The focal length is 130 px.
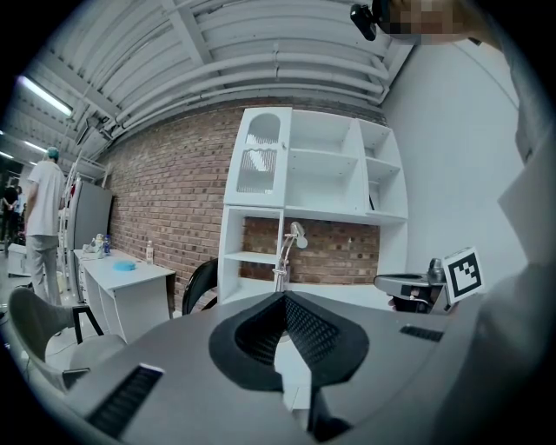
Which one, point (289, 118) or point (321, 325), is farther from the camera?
point (289, 118)

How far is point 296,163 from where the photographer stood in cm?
75.1

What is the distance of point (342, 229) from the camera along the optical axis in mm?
871

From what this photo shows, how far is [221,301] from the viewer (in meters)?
0.58

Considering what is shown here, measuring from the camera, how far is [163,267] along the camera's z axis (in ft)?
3.00

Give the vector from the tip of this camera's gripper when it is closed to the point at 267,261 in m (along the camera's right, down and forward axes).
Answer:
(-0.063, 0.118, 0.477)

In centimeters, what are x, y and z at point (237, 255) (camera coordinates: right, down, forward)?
(-21.3, 16.0, 64.5)

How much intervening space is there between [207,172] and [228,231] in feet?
2.23

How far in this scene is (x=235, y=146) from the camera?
2.084 ft

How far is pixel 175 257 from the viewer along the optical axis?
91.8 cm

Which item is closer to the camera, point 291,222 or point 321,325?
point 321,325

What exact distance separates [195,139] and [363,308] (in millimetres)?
1571

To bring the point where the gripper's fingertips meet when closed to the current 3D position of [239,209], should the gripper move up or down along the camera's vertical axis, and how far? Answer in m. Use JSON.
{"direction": "up", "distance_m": 0.125}

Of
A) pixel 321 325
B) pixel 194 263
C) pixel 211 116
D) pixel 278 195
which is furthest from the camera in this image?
pixel 211 116

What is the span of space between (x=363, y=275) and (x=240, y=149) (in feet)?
3.76

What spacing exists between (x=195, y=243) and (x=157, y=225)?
48.9cm

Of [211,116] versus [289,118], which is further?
[211,116]

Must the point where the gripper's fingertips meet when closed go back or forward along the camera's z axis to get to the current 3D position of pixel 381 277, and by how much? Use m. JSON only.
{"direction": "forward", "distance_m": 0.093}

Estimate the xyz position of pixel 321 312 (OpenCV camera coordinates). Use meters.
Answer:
(0.025, 0.053, 0.067)

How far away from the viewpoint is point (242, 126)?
2.129 ft

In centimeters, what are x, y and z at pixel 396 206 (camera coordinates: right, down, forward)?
(69.6, -10.4, 62.3)

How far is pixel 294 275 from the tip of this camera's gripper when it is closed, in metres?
0.81

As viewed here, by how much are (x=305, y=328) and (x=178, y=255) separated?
121.7 cm

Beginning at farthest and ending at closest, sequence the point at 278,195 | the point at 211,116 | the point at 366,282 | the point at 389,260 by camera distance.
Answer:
the point at 211,116
the point at 366,282
the point at 389,260
the point at 278,195

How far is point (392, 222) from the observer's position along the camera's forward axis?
2.069 ft

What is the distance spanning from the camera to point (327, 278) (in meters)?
0.84

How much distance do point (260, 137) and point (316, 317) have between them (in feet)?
2.60
